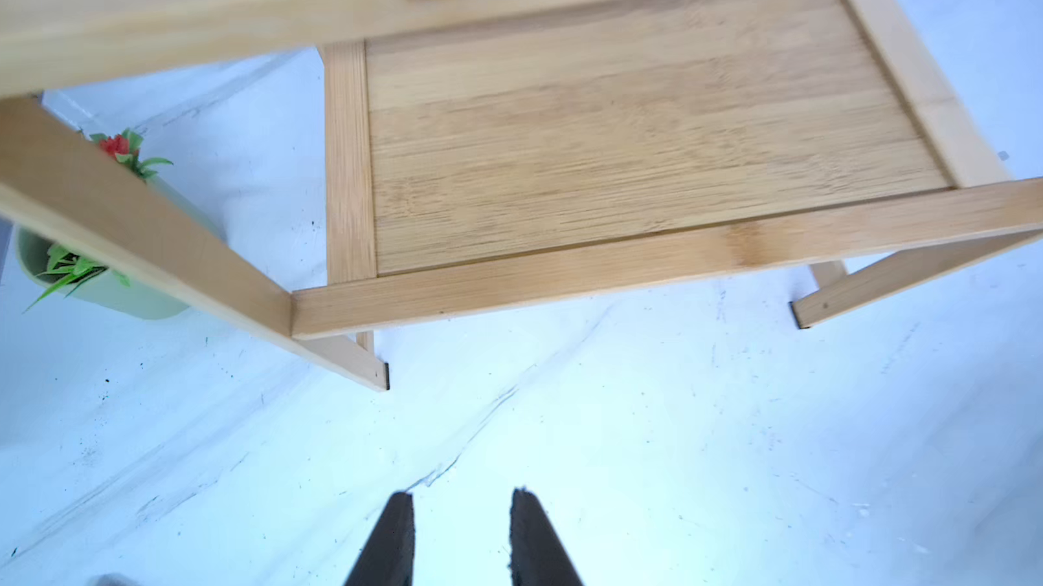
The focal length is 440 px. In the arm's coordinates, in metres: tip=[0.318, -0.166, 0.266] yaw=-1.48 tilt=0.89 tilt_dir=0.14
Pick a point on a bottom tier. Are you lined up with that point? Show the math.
Bottom tier: pixel (630, 143)
Where the gripper would land, going straight down: (485, 487)
Error right in the image: about 0.076 m
Error up in the image: about 0.146 m
Image right, in the arm's axes = (cos(yaw), sin(yaw)) = (cos(-1.48), sin(-1.48)) = (0.091, -0.996)
Image up, in the arm's axes = (-sin(yaw), cos(yaw)) = (0.996, 0.091)
Move = error right * image right + error up * image up = 0.076 * (0.091, -0.996) + 0.146 * (0.996, 0.091) = (0.152, -0.062) m
Goal = tip + move = (0.318, -0.166) + (0.152, -0.062) = (0.470, -0.228) m
Distance to move = sqrt(0.152^2 + (-0.062)^2) = 0.164 m
Lined up (within 0.02 m)? 0.164 >= 0.02, so no
